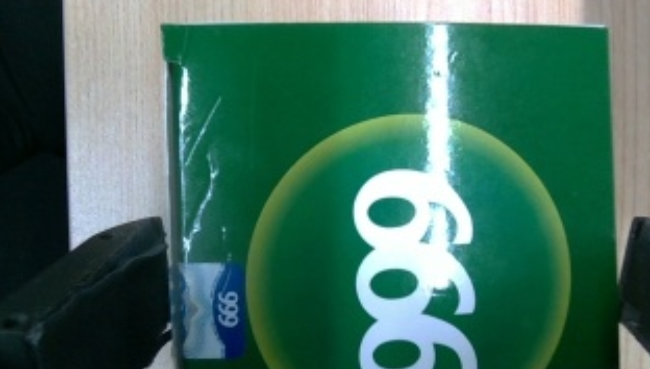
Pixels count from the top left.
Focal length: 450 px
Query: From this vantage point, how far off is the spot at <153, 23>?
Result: Approx. 148 millimeters
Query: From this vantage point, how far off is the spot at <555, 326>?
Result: Approx. 73 millimeters
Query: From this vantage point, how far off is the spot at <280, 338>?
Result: Approx. 72 millimeters
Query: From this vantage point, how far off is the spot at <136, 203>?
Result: Approx. 145 millimeters
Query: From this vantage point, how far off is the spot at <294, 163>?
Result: Approx. 74 millimeters
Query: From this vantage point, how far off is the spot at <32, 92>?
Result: Approx. 273 millimeters
